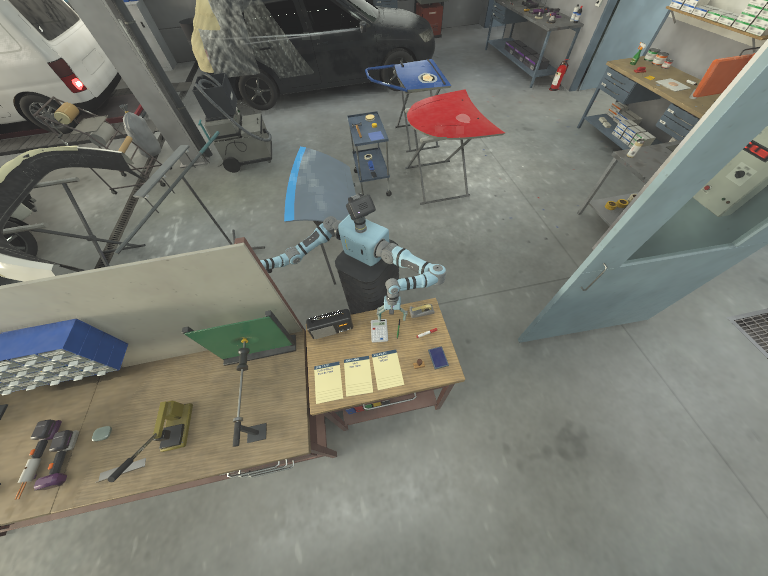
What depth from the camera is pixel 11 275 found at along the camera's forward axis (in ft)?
7.23

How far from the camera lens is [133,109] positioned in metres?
5.62

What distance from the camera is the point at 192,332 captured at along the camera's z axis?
1393 millimetres

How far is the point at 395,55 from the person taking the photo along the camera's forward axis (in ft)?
17.20

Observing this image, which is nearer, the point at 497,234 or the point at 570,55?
the point at 497,234

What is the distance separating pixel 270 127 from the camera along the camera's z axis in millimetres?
5180

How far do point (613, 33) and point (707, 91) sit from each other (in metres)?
3.87

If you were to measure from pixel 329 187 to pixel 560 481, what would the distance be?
3.00m

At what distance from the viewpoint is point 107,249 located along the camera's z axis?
360.3 centimetres

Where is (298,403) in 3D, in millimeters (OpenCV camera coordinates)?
(-480, 649, 1572)

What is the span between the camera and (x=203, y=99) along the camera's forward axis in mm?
3667

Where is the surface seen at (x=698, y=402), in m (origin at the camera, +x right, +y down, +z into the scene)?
(2.569, 0.935, 2.286)

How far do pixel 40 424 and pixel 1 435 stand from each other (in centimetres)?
29.4

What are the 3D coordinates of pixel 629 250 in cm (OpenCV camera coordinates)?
(140.1, -21.4, 159.7)

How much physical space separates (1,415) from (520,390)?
3465 mm

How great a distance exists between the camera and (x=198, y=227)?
12.319ft

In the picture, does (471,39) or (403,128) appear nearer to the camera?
(403,128)

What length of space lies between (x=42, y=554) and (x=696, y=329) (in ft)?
18.25

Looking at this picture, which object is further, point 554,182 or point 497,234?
point 554,182

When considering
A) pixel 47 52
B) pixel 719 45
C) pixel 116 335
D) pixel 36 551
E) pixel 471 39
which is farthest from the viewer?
pixel 471 39

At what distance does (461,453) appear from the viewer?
2169mm

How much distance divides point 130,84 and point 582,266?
5.52m

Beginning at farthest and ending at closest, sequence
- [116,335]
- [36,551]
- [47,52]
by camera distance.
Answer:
[47,52], [36,551], [116,335]
